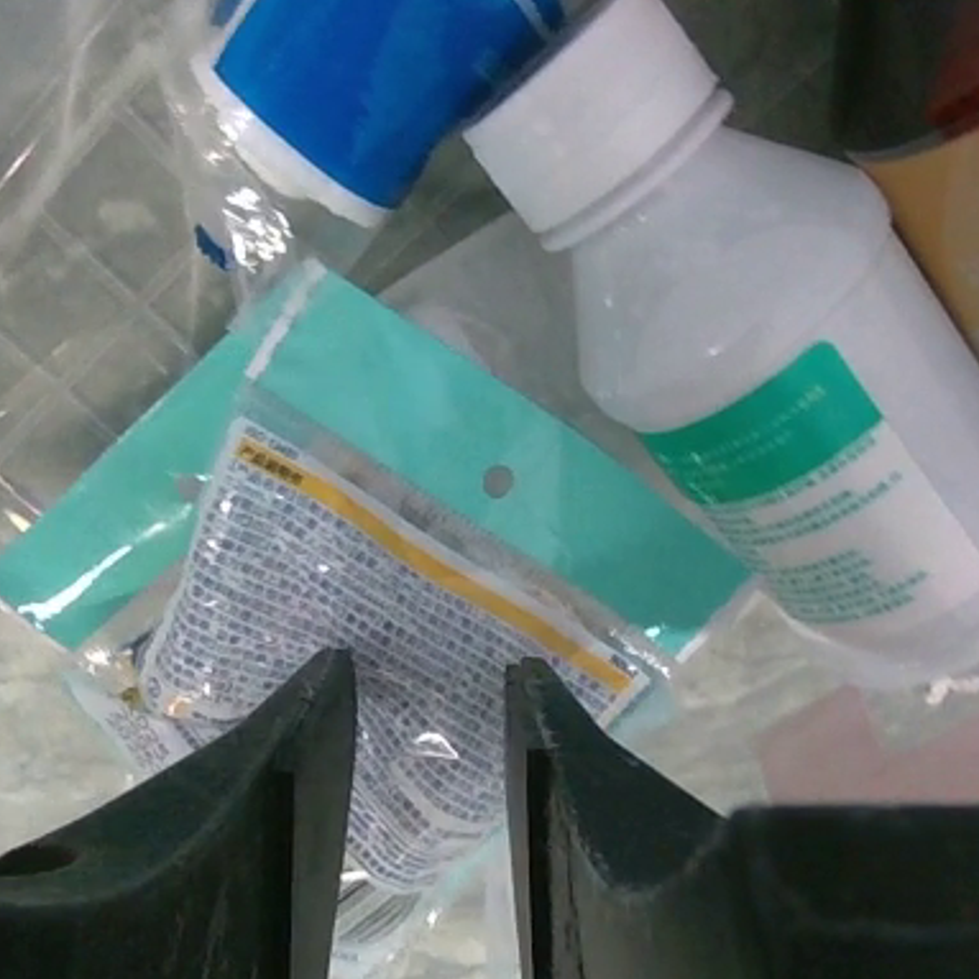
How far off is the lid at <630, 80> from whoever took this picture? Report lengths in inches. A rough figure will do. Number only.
5
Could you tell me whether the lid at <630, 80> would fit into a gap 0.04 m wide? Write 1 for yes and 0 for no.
1
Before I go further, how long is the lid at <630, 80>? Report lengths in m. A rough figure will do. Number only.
0.03
